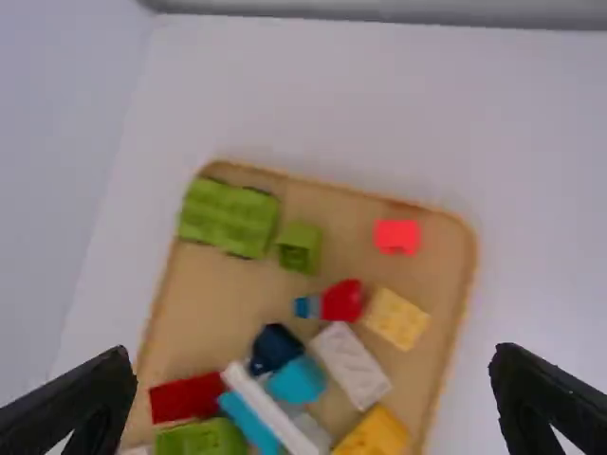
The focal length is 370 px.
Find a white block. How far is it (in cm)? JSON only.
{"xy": [351, 364], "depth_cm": 28.8}
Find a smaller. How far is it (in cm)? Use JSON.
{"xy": [301, 248], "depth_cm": 30.4}
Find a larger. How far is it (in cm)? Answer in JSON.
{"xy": [229, 218], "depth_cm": 32.8}
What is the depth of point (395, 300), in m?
0.279
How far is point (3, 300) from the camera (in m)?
0.348
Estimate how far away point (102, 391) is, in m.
0.081
